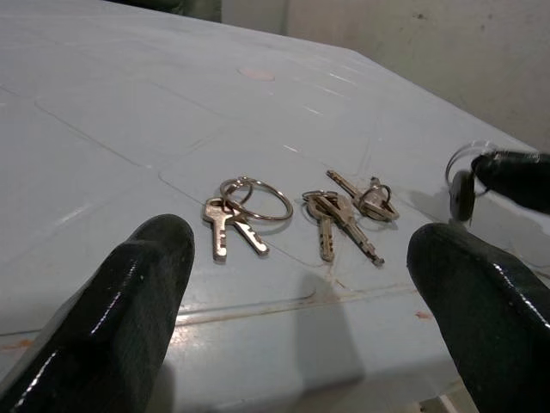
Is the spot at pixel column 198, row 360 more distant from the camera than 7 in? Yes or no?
no
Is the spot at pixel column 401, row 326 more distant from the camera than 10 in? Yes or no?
no
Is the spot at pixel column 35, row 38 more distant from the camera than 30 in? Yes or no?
no
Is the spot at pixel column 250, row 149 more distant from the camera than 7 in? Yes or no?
yes
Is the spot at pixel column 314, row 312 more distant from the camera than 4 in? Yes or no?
yes
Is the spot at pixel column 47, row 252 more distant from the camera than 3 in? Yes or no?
yes
